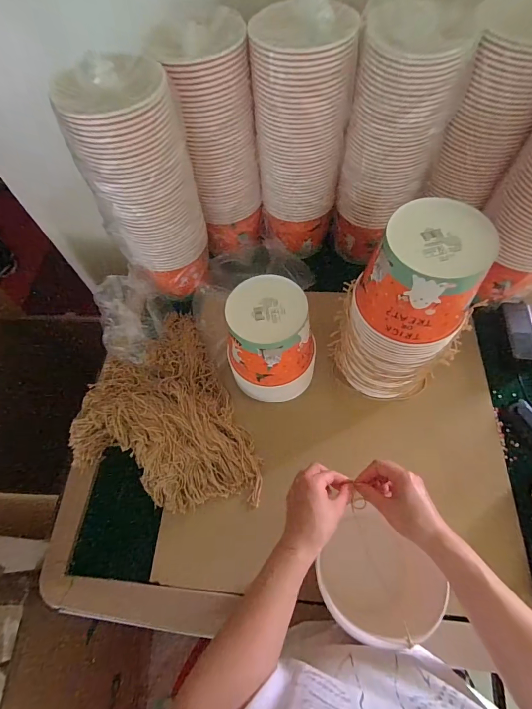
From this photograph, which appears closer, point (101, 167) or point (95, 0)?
point (101, 167)

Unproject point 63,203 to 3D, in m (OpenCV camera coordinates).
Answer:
(-0.666, -0.498, 1.158)

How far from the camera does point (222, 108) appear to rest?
1.870ft

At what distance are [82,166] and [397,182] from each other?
1.751ft

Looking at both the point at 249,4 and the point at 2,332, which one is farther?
the point at 2,332

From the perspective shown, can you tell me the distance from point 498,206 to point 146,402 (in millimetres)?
733

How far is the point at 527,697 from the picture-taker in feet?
1.056

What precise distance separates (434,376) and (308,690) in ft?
1.797

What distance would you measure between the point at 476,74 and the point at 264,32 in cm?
32.4

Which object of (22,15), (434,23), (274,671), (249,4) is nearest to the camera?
(274,671)

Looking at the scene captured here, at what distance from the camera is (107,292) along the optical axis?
779 millimetres

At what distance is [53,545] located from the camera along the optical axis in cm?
59.9

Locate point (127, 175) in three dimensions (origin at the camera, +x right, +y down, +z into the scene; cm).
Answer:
(-20.8, -26.9, 53.0)

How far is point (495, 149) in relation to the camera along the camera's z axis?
595mm

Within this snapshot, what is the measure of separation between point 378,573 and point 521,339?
0.512 m

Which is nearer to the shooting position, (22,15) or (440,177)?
(440,177)

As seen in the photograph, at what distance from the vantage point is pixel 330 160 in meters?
0.655

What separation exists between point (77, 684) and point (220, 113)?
47.30 inches

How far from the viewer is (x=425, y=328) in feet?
1.563

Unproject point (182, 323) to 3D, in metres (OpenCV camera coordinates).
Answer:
(-0.186, -0.069, 0.786)

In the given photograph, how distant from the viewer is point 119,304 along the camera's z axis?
2.492ft

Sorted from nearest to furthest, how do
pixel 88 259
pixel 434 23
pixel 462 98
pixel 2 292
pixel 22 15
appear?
pixel 434 23 < pixel 462 98 < pixel 22 15 < pixel 2 292 < pixel 88 259

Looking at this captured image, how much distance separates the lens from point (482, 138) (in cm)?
58.8
